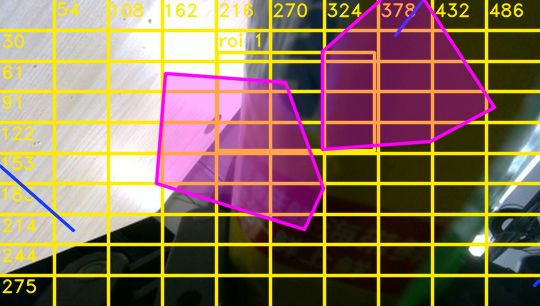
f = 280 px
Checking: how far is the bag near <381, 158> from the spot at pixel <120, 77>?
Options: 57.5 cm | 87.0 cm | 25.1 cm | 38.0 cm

25.1 cm

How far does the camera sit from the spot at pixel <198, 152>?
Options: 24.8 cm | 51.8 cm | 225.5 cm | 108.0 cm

51.8 cm

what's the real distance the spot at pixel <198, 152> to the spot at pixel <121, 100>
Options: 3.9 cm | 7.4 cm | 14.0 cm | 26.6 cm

26.6 cm

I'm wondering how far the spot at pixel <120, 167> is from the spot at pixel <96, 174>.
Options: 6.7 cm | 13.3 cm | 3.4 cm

3.4 cm

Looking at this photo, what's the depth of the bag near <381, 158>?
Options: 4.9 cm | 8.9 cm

4.9 cm

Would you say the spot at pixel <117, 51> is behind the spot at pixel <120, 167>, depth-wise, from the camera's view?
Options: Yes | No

No

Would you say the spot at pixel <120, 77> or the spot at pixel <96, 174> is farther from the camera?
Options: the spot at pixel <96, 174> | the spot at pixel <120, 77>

the spot at pixel <96, 174>

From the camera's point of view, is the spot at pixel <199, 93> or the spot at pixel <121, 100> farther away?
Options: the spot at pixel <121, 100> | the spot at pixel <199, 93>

the spot at pixel <199, 93>

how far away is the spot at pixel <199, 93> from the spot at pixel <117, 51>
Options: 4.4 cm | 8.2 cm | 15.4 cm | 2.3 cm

15.4 cm

